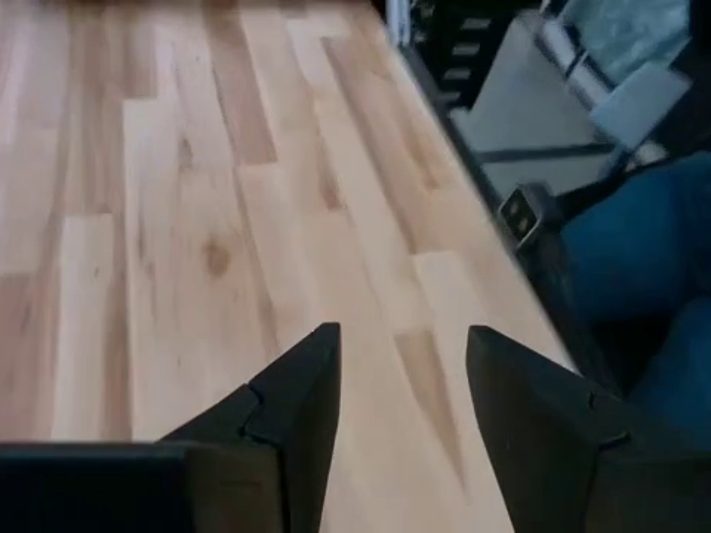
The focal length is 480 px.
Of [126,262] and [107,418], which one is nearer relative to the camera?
[107,418]

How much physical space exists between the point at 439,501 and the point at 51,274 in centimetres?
31.3

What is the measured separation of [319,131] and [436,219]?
0.510 ft

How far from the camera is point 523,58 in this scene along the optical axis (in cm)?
267.6

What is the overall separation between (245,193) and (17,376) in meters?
0.217

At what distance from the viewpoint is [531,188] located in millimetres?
412

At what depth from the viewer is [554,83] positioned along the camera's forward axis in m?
2.563

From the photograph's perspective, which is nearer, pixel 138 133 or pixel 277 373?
pixel 277 373

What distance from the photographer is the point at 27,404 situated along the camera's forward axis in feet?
0.968

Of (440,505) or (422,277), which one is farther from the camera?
(422,277)

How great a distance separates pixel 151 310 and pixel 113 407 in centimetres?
7.3

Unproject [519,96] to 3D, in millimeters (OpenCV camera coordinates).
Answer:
(829, -858, 2414)

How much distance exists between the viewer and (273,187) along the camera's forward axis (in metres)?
0.437

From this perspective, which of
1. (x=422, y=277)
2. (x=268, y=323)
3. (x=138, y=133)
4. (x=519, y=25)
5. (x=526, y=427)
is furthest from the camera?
(x=519, y=25)

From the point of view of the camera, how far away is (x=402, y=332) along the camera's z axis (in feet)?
1.215

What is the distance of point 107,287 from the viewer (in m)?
0.351

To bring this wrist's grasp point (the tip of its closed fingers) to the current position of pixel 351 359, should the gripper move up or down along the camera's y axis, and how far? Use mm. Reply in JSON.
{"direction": "down", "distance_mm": 47}

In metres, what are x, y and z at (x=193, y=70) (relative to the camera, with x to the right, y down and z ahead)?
(-0.175, -0.212, 0.522)

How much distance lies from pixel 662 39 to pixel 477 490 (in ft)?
8.542

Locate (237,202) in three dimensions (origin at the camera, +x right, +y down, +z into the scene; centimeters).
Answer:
(-10.2, -5.6, 42.0)

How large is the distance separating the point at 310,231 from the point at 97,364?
0.189 metres

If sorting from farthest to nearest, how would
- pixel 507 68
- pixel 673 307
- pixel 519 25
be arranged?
pixel 519 25, pixel 507 68, pixel 673 307

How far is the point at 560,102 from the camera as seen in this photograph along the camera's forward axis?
8.051ft

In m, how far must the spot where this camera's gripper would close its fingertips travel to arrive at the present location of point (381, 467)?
0.228

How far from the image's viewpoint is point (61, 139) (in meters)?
0.429

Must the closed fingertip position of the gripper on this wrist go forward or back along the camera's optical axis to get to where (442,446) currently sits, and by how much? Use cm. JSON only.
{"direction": "forward", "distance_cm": 21.5}

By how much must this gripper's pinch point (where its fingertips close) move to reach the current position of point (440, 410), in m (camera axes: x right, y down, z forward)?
(0.048, 0.082, 0.229)
